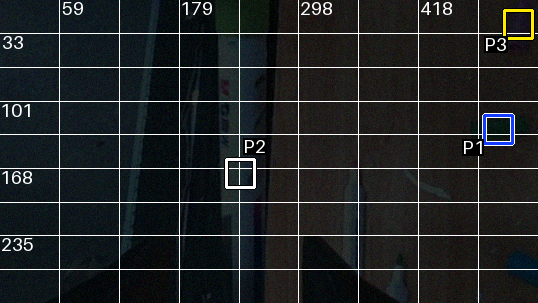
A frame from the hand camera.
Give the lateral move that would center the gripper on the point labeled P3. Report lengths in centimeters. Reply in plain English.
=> Something like 16.2 centimeters to the right.
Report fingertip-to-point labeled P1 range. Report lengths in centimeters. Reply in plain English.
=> The fingertips are 21.5 centimeters from the point labeled P1.
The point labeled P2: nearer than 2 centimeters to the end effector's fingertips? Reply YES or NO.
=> NO
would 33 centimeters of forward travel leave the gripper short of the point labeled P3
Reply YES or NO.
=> NO
